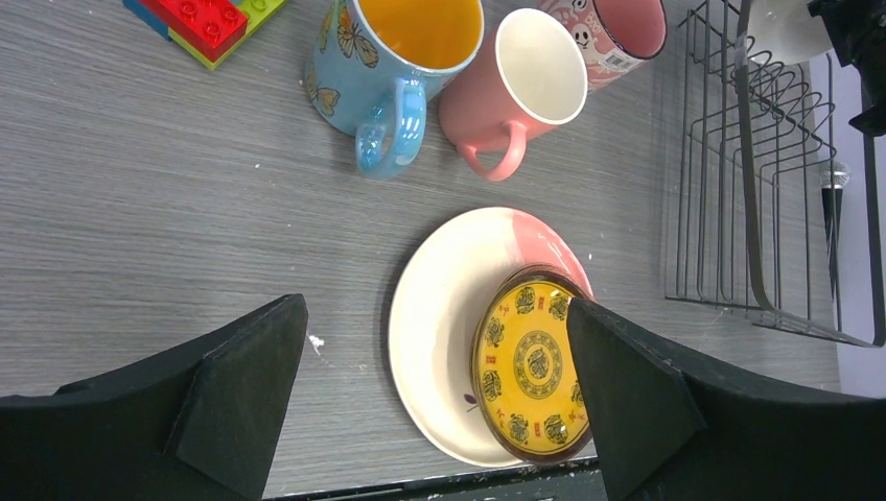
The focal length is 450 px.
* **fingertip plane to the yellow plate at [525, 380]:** 7 centimeters
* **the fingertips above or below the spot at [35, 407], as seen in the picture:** above
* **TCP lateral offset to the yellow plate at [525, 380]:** 7 centimeters right
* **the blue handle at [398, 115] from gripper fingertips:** 14 centimeters
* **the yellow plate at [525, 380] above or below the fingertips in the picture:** below
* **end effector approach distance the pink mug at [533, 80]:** 24 centimeters
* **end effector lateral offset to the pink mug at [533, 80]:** 7 centimeters right
